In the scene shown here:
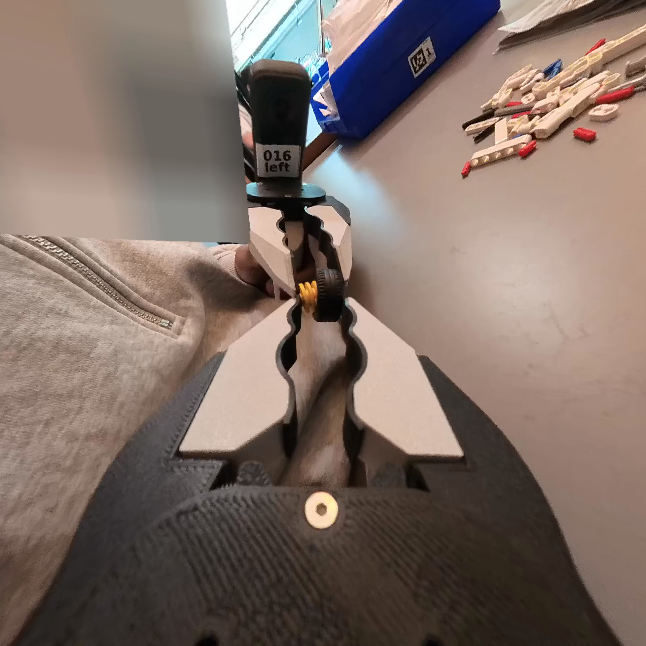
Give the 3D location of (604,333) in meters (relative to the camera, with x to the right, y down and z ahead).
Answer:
(0.107, 0.004, 0.103)

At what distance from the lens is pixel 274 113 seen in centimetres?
21.0

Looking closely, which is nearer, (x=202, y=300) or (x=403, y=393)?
(x=403, y=393)

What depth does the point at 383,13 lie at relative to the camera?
1.304 ft

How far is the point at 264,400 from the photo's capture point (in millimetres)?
76

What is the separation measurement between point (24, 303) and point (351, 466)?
0.556 ft

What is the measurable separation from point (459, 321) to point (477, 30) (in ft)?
1.84

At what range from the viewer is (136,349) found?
150 millimetres

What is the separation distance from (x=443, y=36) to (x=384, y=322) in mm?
519

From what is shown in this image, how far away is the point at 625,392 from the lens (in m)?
0.09

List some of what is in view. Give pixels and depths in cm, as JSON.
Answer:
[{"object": "booklet", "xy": [559, 21], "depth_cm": 25.6}]

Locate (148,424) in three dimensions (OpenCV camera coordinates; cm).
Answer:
(-4.5, 2.6, 7.0)

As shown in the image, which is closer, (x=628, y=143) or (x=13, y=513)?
(x=13, y=513)

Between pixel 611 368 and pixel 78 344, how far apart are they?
0.22 m

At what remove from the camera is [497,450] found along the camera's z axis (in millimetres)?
64

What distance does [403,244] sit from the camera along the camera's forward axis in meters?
0.22

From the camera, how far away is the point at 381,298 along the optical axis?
7.76 inches

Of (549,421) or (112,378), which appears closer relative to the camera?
(549,421)
